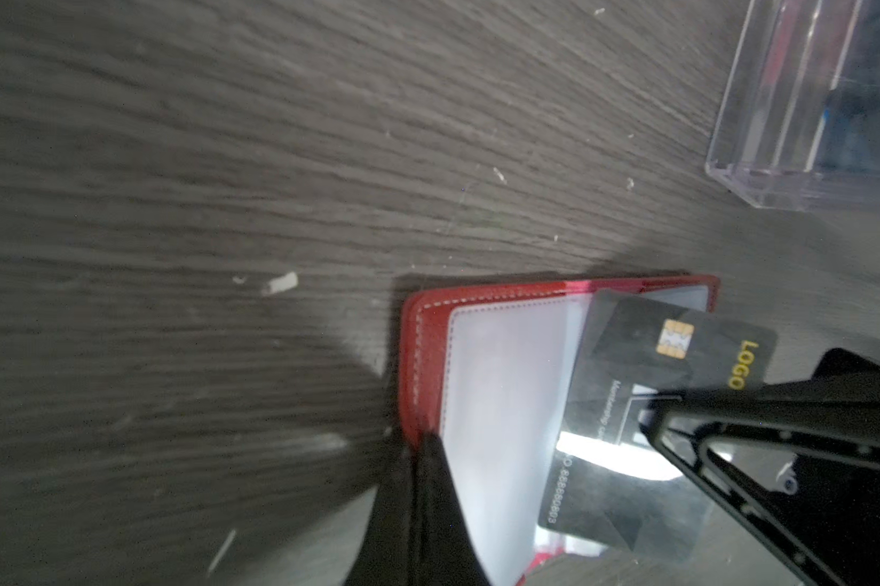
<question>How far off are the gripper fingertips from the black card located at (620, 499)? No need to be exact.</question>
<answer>I'd put it at 0.08 m.</answer>
